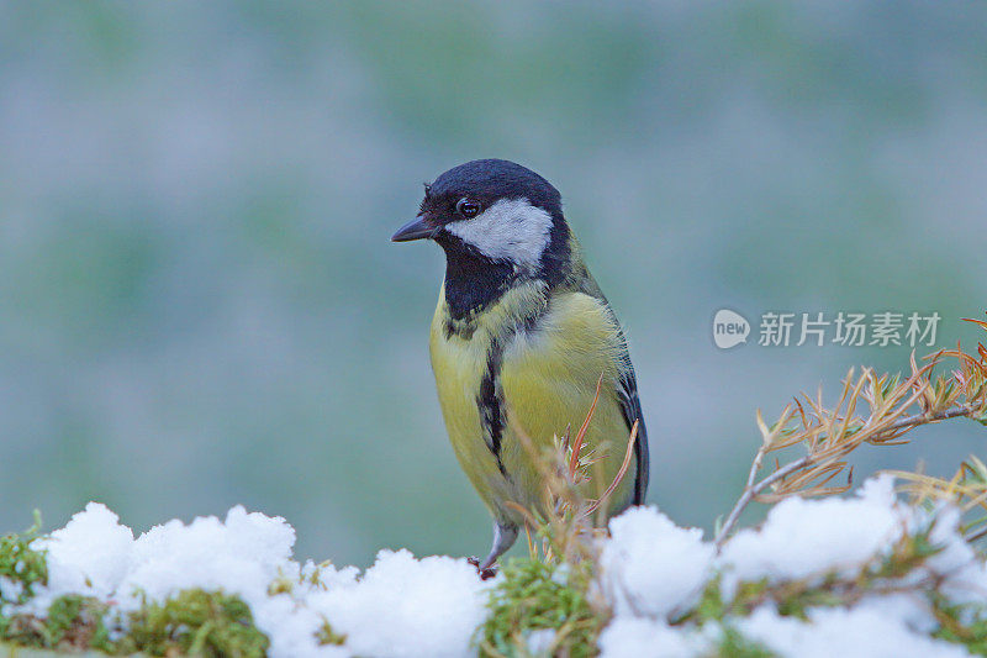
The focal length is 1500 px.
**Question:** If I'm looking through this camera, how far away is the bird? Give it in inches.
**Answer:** 11.9in

